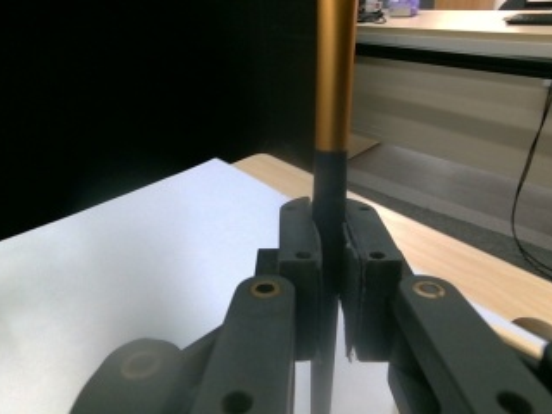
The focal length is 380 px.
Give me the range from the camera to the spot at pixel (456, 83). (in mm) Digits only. 1309
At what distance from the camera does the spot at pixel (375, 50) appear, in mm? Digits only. 1114
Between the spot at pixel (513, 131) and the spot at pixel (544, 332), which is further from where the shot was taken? spot at pixel (513, 131)
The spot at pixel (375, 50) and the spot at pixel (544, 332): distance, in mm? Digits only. 971
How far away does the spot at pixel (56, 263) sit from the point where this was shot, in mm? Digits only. 478
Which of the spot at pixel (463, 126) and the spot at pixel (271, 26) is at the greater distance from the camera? spot at pixel (463, 126)
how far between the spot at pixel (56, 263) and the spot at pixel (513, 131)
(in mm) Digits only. 1351
